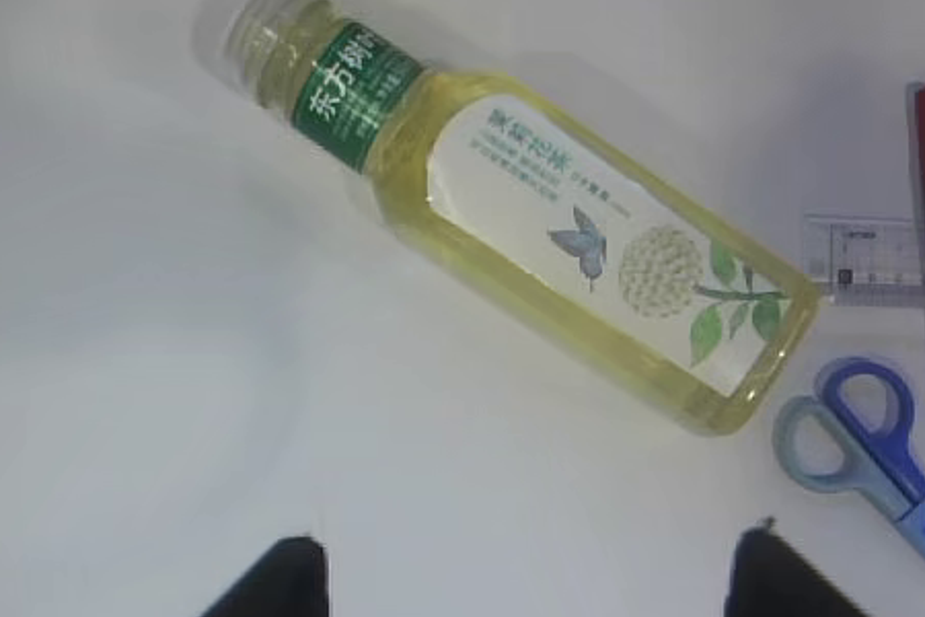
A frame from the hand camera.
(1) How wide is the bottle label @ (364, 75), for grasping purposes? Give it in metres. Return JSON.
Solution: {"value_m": 0.028}
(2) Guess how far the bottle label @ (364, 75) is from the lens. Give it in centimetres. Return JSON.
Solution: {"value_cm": 31.8}
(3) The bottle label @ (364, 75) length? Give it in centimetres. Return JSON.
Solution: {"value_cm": 3.9}
